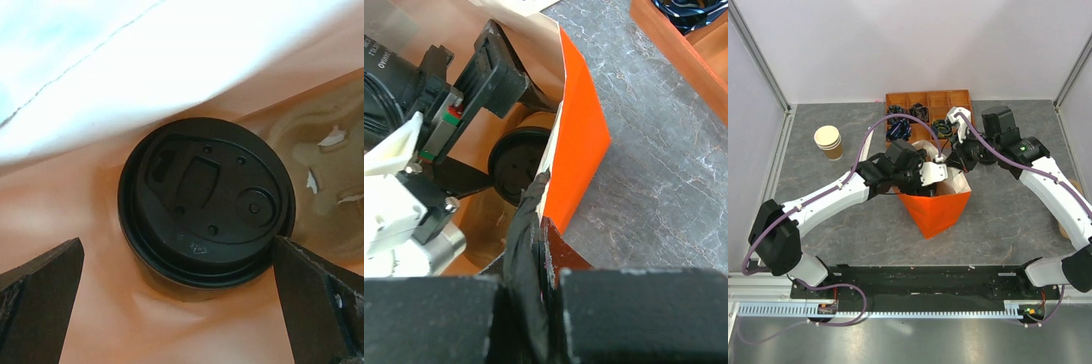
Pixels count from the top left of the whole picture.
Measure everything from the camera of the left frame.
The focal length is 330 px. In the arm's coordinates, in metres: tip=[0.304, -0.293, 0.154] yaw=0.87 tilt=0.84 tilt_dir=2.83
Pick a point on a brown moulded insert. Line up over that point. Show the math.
Brown moulded insert: at (362, 170)
Going straight down, the gripper lands at: (176, 246)
Gap right in the picture ≈ 0.079 m
Gap up in the picture ≈ 0.033 m
Picture right, in the arm's axes = (cos(yaw), sin(yaw)) = (cos(0.87), sin(0.87)) = (0.645, 0.764)
Picture up, in the arm's axes = (-sin(yaw), cos(yaw)) = (-0.764, 0.645)
Move = gap right * picture right + gap up * picture up = 0.079 * (0.645, 0.764) + 0.033 * (-0.764, 0.645) = (0.026, 0.082) m
New position = tip + move = (0.304, -0.293) + (0.026, 0.082) = (0.330, -0.211) m
Distance to move = sqrt(0.026^2 + 0.082^2) = 0.086 m
Lined up before the move (within 0.02 m)? 0.086 >= 0.02, so no
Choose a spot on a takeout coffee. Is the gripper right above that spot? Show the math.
Takeout coffee: at (205, 208)
Going straight down, the gripper lands at: (176, 246)
Gap right in the picture ≈ 0.009 m
Gap up in the picture ≈ 0.017 m
Picture right, in the arm's axes = (cos(yaw), sin(yaw)) = (cos(0.87), sin(0.87)) = (0.645, 0.764)
Picture up, in the arm's axes = (-sin(yaw), cos(yaw)) = (-0.764, 0.645)
Move = gap right * picture right + gap up * picture up = 0.009 * (0.645, 0.764) + 0.017 * (-0.764, 0.645) = (-0.007, 0.018) m
New position = tip + move = (0.304, -0.293) + (-0.007, 0.018) = (0.297, -0.275) m
Distance to move = sqrt((-0.007)^2 + 0.018^2) = 0.019 m
Lined up (within 0.02 m)? 0.019 < 0.02, so yes
